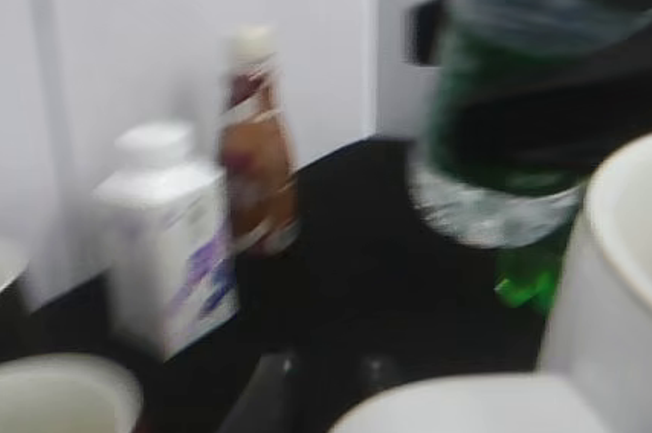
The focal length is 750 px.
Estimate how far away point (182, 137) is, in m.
0.43
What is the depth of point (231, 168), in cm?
52.4
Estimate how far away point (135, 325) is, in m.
0.44
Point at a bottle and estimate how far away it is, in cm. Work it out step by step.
Position in the image: (165, 212)
Edge pixels: (151, 124), (181, 348)
Span in pixels = √((181 - 151)² + (348 - 124)²) = 226 px
True span ≈ 13.0 cm
Distance = focal length × true span / span in pixels = 750 × 13.0 / 226 = 43.1 cm
